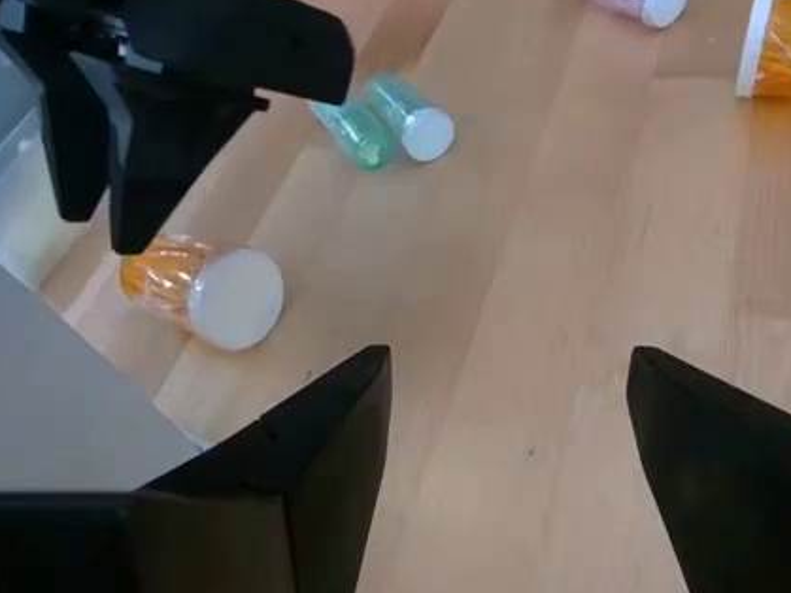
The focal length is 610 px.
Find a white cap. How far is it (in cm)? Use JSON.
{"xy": [235, 301], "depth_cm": 26.9}
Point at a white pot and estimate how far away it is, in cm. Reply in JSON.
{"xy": [21, 416], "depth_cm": 14.3}
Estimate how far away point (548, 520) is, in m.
0.21
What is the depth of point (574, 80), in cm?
33.3
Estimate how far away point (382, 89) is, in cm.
33.4
